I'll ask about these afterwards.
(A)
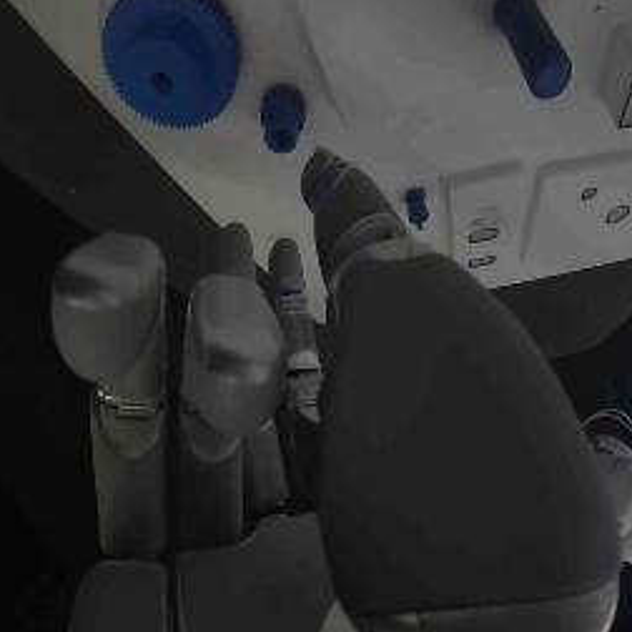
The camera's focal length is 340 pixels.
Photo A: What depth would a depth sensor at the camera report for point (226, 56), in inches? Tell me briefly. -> 4.8 inches.
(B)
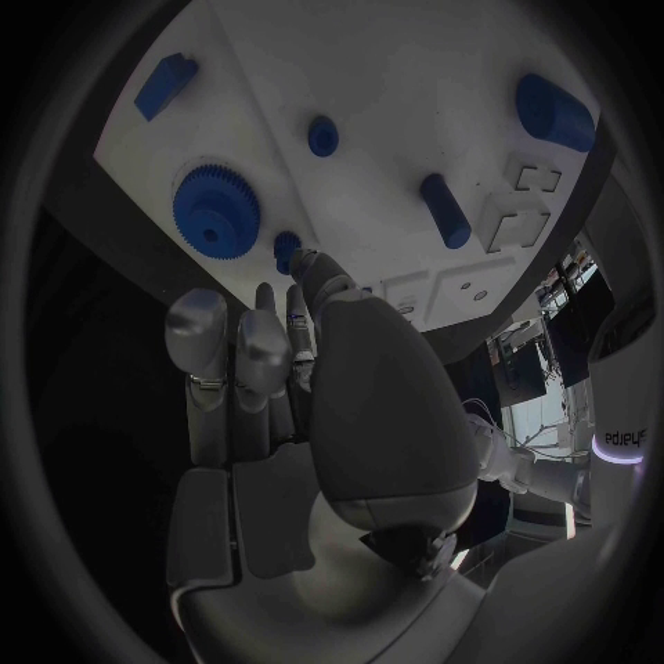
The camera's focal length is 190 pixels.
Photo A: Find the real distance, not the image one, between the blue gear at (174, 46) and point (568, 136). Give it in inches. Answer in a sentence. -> It comes to 8.3 inches.
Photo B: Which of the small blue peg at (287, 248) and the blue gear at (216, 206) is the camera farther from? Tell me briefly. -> Looks like the small blue peg.
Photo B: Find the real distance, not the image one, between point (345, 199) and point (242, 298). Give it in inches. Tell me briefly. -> Close to 5.7 inches.
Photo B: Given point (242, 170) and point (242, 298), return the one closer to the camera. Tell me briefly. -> Point (242, 170), it seems.
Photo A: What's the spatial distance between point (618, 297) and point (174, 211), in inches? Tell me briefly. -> Around 21.2 inches.
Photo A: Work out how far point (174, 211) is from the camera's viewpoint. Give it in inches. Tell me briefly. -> About 9.0 inches.
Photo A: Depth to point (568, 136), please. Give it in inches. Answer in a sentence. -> It's about 6.1 inches away.
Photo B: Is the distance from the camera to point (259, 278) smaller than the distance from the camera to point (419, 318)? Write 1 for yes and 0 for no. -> 1
